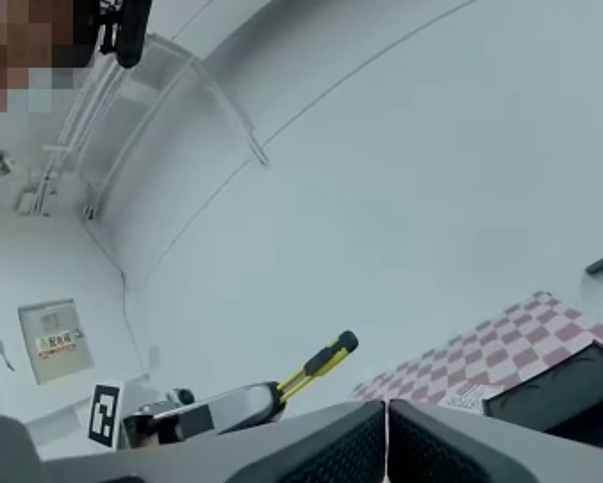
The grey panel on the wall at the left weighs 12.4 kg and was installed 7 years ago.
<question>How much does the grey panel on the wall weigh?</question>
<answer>12.4 kg</answer>
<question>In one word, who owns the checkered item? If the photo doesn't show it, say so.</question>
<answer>Unknown</answer>
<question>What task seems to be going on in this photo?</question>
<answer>A robot arm or gripper seems to be working over a white surface, but the exact task isn't clear.</answer>
<question>At what distance from the camera does the box @ (x=577, y=394) appear? Answer in m. Answer in a sentence.</question>
<answer>Judging by eye, the box @ (x=577, y=394) is 0.2 m from the camera.</answer>
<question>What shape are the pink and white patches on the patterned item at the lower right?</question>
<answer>They are roughly square, like a checkerboard.</answer>
